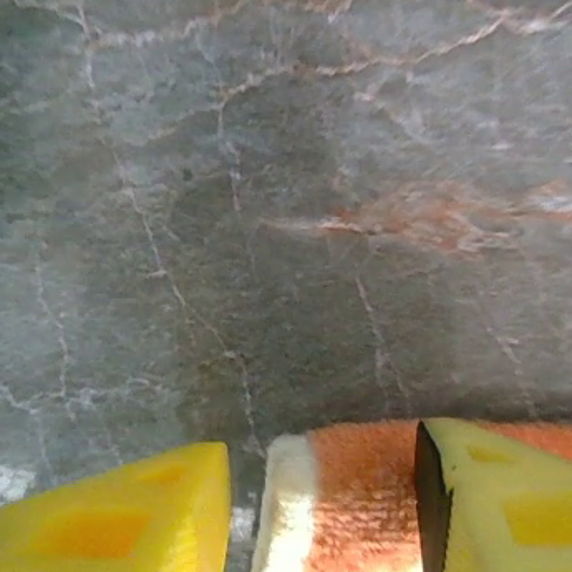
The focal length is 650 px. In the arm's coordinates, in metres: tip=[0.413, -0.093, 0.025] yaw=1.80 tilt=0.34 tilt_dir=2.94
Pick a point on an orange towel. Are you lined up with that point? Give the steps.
Orange towel: pixel (339, 519)
Spot straight below the gripper: (314, 426)
Gap right in the image ≈ 0.002 m
Gap up in the image ≈ -0.012 m
Image right, in the arm's axes = (cos(yaw), sin(yaw)) = (cos(1.80), sin(1.80)) = (-0.227, 0.974)
Image up, in the arm's axes = (-sin(yaw), cos(yaw)) = (-0.974, -0.227)
Move = gap right × image right + gap up × image up = 0.002 × (-0.227, 0.974) + (-0.012) × (-0.974, -0.227) = (0.011, 0.005) m
New position = tip + move = (0.413, -0.093) + (0.011, 0.005) = (0.424, -0.088) m
Distance to move = √(0.011² + 0.005²) = 0.012 m
Lined up (within 0.02 m)? 0.012 < 0.02, so yes
